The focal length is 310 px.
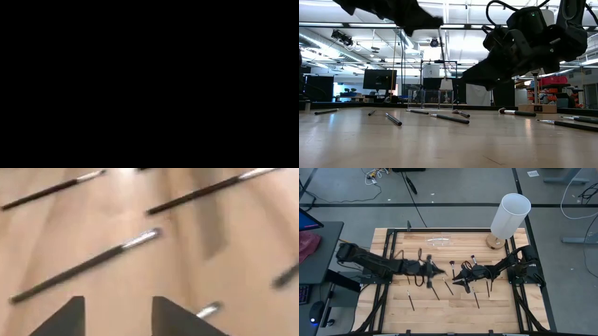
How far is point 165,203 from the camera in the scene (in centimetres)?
31.6

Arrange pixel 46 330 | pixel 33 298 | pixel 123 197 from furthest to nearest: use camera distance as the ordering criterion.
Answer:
1. pixel 123 197
2. pixel 33 298
3. pixel 46 330

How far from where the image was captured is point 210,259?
9.70 inches

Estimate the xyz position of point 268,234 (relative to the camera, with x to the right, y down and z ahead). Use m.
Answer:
(0.090, -0.013, 0.261)

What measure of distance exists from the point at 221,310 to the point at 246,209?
11.9cm

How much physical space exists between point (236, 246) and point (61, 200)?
7.97 inches

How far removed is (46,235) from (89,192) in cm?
8.6

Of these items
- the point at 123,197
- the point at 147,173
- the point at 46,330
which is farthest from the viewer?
the point at 147,173

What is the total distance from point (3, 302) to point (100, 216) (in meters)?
0.130

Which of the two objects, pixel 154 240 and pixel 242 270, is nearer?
pixel 242 270

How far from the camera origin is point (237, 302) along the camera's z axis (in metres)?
0.212

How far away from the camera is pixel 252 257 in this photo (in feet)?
0.799

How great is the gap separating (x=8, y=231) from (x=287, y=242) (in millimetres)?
263

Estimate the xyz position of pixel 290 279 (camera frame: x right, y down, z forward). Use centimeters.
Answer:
(9.1, 1.8, 22.3)

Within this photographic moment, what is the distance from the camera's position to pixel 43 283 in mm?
243

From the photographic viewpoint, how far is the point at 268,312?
0.204 m

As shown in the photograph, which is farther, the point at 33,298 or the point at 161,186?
the point at 161,186

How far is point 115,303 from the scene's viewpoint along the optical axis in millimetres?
221

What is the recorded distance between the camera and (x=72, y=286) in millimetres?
239

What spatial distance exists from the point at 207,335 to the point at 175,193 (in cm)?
26.3

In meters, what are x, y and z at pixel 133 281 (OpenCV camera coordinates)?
(-0.013, 0.022, 0.236)

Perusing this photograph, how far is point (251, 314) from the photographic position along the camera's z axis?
20.4 centimetres

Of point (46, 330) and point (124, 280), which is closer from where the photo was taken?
point (46, 330)
